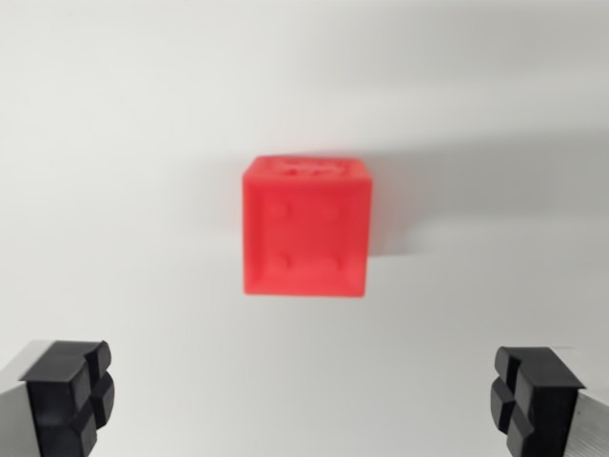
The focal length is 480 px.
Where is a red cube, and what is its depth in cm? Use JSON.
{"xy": [305, 204], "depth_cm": 20.1}
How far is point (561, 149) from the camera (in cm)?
24.2
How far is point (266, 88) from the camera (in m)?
0.235
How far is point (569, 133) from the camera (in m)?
0.239
